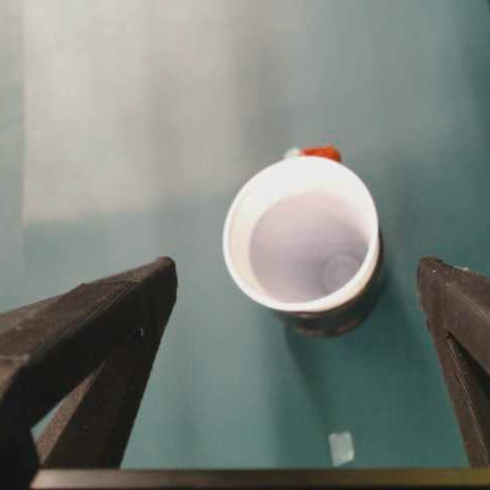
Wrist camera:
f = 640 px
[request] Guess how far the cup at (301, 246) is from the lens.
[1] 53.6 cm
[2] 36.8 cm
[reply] [2]
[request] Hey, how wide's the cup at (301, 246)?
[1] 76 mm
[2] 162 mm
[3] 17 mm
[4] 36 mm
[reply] [1]
